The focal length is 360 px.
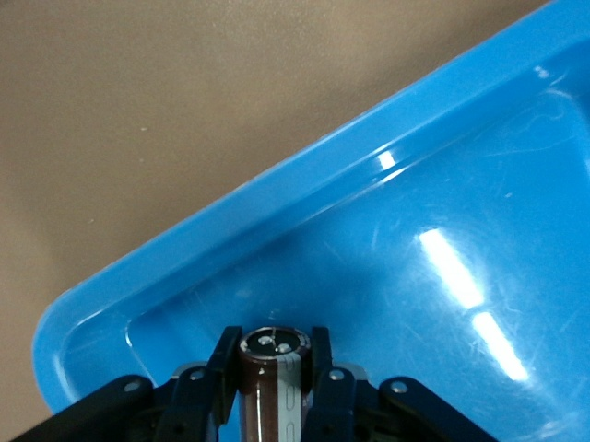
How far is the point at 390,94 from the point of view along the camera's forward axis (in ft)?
0.462

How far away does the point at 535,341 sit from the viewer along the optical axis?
0.491 ft

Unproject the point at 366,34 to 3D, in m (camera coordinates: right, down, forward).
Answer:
(0.027, -0.074, 0.138)

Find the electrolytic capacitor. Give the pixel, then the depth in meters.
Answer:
[273, 375], 0.129 meters

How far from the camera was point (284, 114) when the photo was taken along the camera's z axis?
0.480 ft

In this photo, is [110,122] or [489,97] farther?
[110,122]

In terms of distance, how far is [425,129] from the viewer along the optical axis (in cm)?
11.3

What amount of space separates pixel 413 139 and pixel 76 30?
14.6cm

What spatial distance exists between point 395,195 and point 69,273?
0.153 metres

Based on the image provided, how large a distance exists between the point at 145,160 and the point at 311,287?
9.1 cm

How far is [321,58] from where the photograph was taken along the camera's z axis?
0.464ft

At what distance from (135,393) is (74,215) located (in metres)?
0.096

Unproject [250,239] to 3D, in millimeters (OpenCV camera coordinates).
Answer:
(-20, 6, 149)

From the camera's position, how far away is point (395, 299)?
0.500 ft

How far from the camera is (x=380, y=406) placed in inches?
4.27

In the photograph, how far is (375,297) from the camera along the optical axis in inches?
6.03

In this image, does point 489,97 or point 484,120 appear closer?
point 489,97

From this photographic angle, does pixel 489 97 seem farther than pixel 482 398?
No
